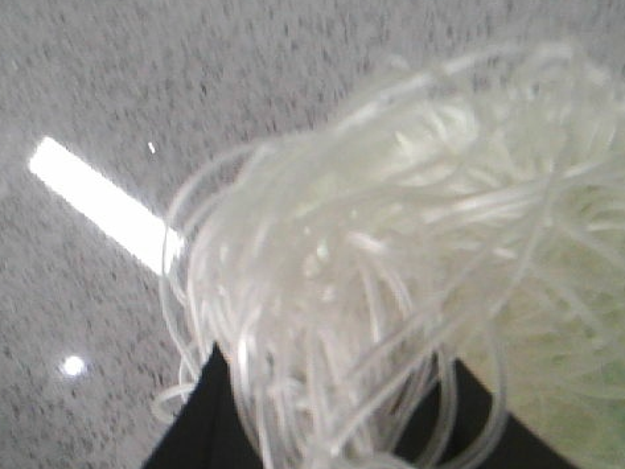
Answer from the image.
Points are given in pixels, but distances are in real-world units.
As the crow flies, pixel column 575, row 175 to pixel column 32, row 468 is 257 millimetres.
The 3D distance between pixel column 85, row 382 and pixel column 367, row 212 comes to 172 millimetres.
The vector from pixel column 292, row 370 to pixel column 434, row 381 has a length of 21 millimetres.
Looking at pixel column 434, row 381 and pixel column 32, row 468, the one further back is pixel column 32, row 468.
